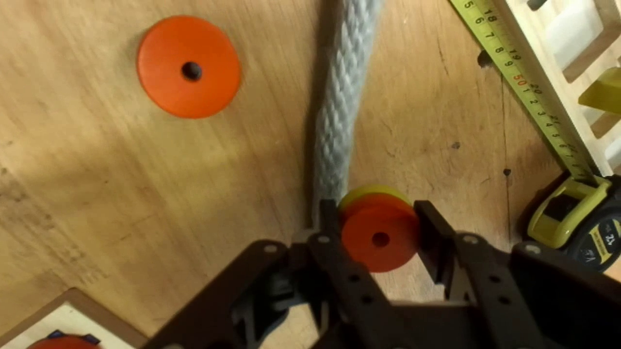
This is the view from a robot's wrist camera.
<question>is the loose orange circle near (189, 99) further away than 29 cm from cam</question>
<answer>no</answer>
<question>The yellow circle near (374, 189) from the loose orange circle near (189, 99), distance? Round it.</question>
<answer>8 cm</answer>
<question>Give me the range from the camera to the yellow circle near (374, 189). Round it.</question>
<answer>16 cm</answer>
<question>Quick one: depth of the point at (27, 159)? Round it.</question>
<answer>15 cm</answer>
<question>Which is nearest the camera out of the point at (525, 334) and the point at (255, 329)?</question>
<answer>the point at (525, 334)</answer>
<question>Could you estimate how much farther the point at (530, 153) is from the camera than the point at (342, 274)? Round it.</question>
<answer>12 cm</answer>
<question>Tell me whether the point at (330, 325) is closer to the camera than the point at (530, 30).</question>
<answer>yes</answer>
